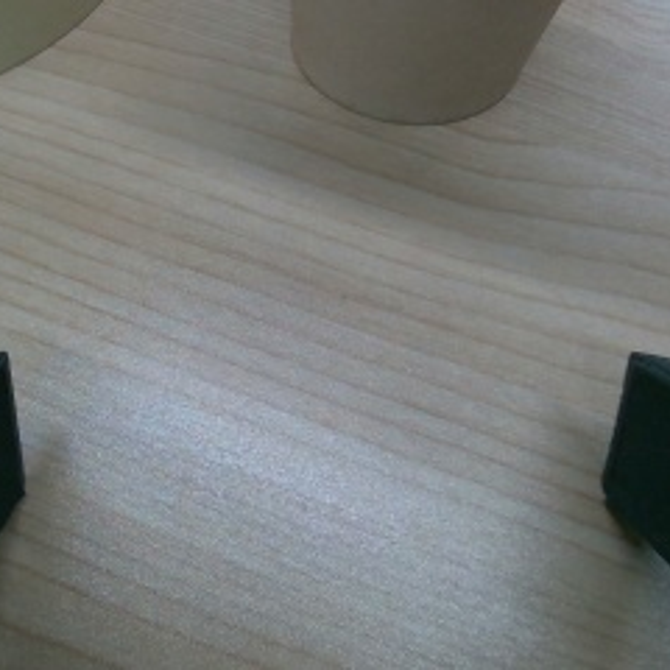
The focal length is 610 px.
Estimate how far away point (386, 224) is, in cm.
12.1
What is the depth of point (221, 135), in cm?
13.2
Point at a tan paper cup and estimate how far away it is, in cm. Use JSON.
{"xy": [417, 62], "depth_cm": 11.8}
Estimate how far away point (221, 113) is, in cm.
13.5
